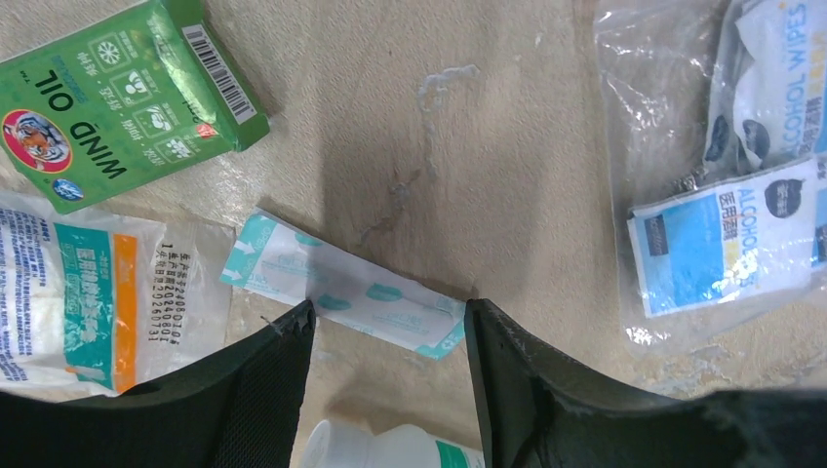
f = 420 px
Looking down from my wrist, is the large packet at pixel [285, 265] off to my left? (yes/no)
yes
